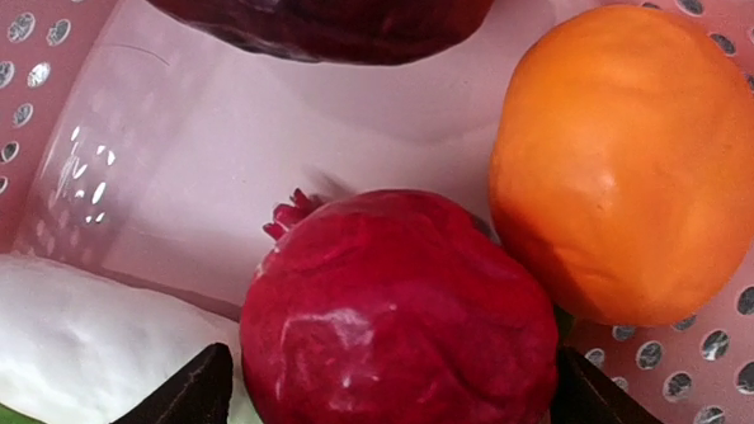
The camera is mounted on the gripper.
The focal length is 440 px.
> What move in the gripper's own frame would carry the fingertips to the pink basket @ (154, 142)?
3.0 inches left; 1.4 inches up; 2.1 inches forward.
